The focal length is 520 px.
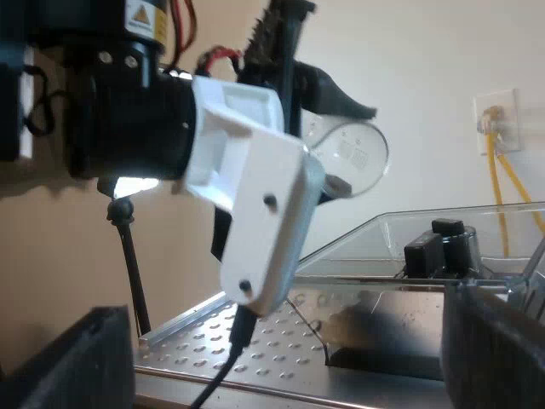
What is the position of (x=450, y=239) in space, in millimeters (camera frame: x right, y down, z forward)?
(111, 16, 341)

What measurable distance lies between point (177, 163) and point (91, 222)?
1.546m

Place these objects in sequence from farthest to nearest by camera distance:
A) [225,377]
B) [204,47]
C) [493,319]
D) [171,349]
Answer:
1. [204,47]
2. [171,349]
3. [225,377]
4. [493,319]

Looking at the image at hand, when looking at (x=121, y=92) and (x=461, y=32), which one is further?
(x=461, y=32)

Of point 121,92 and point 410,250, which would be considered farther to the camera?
point 410,250

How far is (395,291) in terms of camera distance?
267 millimetres

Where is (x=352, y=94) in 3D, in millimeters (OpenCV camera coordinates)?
(155, -260, 1127)

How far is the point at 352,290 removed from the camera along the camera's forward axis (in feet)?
0.911

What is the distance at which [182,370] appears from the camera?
33.1 cm

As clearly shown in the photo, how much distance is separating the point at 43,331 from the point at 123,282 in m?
0.547

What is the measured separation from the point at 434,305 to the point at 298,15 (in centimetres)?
17.4

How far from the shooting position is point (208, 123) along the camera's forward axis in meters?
0.267

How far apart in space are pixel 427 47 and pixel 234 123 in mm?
883

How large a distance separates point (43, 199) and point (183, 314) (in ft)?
5.186

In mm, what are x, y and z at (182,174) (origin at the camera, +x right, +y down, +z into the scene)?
(-53, -22, 282)

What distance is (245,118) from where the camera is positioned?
25.3cm

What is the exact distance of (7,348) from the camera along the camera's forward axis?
2182 millimetres

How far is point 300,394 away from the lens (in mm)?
268

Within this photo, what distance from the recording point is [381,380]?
0.277 metres

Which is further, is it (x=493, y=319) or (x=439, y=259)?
(x=439, y=259)

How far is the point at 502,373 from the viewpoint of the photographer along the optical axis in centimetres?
8.4

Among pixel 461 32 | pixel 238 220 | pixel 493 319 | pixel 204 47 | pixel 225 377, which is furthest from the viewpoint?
pixel 204 47

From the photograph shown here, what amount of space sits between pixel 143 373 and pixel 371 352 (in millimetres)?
149
